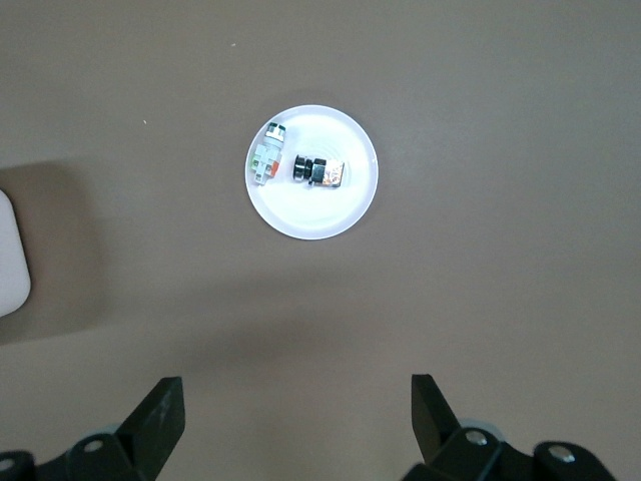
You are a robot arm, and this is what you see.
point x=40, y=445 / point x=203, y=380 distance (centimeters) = 28
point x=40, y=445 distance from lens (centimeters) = 60
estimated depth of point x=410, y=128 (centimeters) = 54
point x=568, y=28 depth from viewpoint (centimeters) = 52
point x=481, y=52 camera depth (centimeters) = 53
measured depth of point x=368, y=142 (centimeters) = 53
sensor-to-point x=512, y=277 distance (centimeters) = 56
